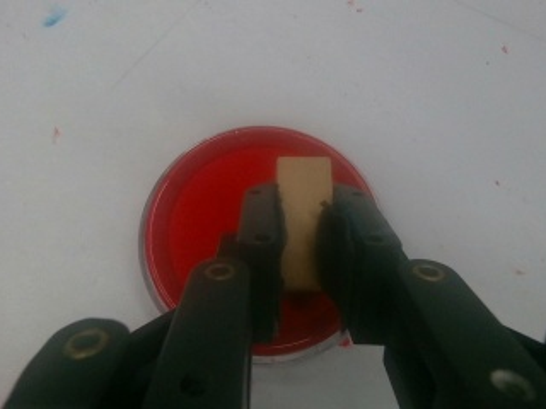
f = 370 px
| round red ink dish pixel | column 205, row 215 |
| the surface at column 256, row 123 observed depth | 150 millimetres |
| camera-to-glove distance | no glove in view |
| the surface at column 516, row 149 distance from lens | 153 millimetres |
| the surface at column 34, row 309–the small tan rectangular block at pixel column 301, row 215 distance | 93 millimetres |
